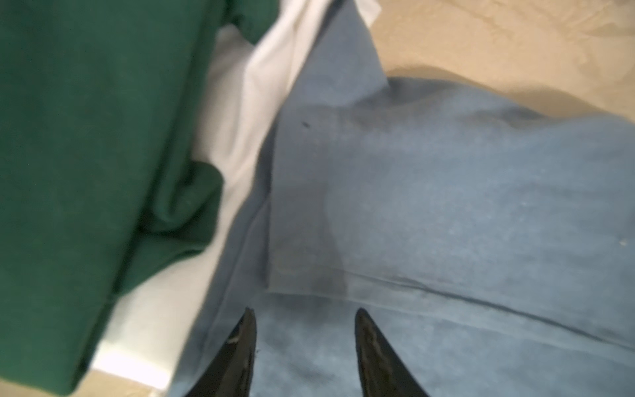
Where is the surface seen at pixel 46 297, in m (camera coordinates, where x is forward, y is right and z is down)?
(0.070, -0.082, 0.031)

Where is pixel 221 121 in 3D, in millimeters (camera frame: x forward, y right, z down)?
(96, -36, -29)

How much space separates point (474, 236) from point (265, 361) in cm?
11.8

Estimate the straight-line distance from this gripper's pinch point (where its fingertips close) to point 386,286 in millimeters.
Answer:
44

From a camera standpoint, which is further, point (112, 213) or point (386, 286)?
point (386, 286)

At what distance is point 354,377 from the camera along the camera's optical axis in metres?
0.110

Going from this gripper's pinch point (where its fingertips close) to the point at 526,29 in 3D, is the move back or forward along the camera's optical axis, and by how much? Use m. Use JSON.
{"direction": "forward", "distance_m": 0.029}

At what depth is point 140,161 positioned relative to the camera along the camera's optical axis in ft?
0.231

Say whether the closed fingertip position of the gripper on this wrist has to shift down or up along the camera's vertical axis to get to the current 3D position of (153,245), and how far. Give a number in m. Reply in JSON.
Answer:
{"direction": "up", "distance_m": 0.033}

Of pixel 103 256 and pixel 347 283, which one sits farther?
pixel 347 283

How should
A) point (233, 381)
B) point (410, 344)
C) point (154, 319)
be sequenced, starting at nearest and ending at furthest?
point (233, 381) < point (154, 319) < point (410, 344)

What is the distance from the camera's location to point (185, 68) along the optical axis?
72mm

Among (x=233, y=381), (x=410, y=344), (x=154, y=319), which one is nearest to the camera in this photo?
(x=233, y=381)

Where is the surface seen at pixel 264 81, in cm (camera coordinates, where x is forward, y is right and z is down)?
(9.2, -1.7, -4.3)

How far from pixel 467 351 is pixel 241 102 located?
15.6cm

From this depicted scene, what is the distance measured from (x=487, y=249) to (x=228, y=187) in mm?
130

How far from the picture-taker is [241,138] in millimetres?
94

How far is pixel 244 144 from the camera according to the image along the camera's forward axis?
9.5 centimetres

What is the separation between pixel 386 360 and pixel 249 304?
0.203 feet

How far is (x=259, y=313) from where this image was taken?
104mm

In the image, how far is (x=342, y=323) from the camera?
0.109m

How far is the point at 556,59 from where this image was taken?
12.2 cm

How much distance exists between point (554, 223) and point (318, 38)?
0.466 feet

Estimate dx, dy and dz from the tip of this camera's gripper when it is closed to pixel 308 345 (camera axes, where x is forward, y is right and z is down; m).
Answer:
(0.013, 0.002, 0.018)

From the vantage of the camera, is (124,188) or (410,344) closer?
(124,188)

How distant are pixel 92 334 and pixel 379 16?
185 millimetres

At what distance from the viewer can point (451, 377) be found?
0.111 metres
